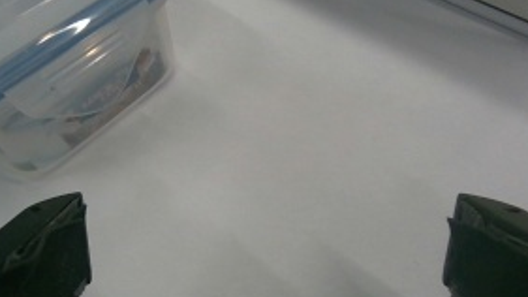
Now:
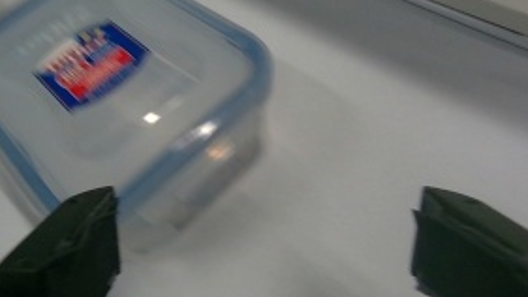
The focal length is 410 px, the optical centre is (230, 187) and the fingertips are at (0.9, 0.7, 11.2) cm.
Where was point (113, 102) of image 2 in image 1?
out of view
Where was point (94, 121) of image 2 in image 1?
out of view
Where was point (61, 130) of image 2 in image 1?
out of view
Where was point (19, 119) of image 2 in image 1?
out of view
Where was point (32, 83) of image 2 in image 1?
out of view
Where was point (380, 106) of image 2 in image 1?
[286, 35]
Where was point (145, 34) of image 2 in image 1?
out of view
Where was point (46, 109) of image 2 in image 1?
out of view
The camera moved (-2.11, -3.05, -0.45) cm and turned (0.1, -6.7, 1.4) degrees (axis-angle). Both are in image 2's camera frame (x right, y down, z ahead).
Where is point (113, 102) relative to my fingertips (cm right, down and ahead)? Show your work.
Match in image 1: out of view, so can't triangulate
Depth ≈ 13.8 cm
Right of the camera = (x − centre x) × depth ÷ focal length = (113 − 230) × 13.8 ÷ 410 = -3.9 cm
Down from the camera = (y − centre y) × depth ÷ focal length = (102 − 187) × 13.8 ÷ 410 = -2.9 cm
Offset = (right, down, depth) − fingertips = (-3.9, -2.9, 13.8) − (0.9, 0.7, 11.2) = (-4.8, -3.6, 2.6) cm
Would the fingertips close on that exact spot? no
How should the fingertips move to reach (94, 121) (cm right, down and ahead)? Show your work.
Match in image 1: out of view, so can't triangulate
Depth ≈ 13.6 cm
Right of the camera = (x − centre x) × depth ÷ focal length = (94 − 230) × 13.6 ÷ 410 = -4.5 cm
Down from the camera = (y − centre y) × depth ÷ focal length = (121 − 187) × 13.6 ÷ 410 = -2.2 cm
Offset = (right, down, depth) − fingertips = (-4.5, -2.2, 13.6) − (0.9, 0.7, 11.2) = (-5.4, -2.9, 2.4) cm
Would the fingertips close on that exact spot? no
